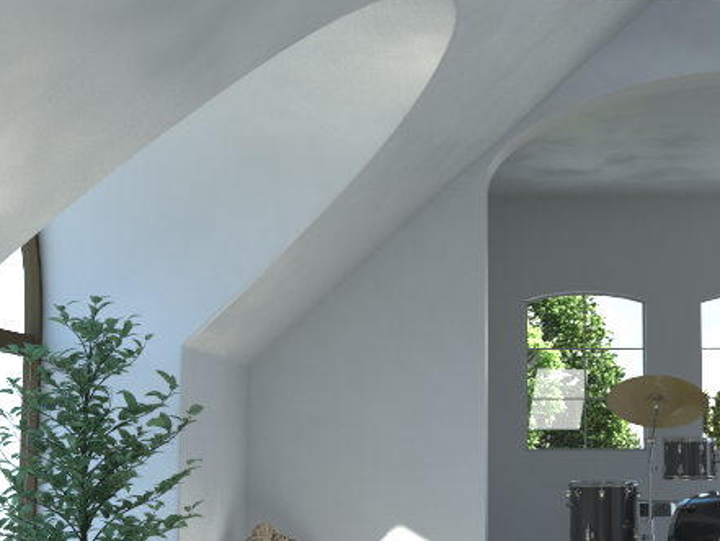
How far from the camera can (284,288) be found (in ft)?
18.5

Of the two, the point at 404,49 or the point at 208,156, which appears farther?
the point at 208,156

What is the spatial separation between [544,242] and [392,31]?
280 inches

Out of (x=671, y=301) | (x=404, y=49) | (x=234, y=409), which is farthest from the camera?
(x=671, y=301)

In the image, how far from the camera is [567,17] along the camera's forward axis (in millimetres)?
5375

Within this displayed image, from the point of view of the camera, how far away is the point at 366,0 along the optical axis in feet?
12.0

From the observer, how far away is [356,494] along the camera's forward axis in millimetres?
6228

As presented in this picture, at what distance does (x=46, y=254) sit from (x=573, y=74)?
2444mm

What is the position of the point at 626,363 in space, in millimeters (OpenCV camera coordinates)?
(2108, 739, 11337)

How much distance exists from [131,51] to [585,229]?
876 centimetres

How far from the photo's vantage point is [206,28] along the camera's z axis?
310 centimetres

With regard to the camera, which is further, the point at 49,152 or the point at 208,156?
the point at 208,156

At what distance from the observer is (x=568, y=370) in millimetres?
11384

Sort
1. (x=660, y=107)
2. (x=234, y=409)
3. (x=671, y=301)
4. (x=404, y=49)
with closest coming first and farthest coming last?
(x=404, y=49) < (x=234, y=409) < (x=660, y=107) < (x=671, y=301)

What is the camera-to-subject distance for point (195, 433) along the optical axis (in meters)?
5.36

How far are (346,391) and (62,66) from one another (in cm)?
366

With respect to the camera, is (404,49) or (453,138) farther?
(453,138)

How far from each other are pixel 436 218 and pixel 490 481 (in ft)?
17.4

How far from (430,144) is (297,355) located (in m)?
1.34

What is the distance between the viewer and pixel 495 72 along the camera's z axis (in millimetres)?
5264

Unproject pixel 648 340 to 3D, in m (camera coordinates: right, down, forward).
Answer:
(2.27, 0.55, 11.24)

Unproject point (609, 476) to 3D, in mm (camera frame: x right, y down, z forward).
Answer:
(1944, 1606, 11140)

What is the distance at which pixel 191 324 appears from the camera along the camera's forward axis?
5.20 meters
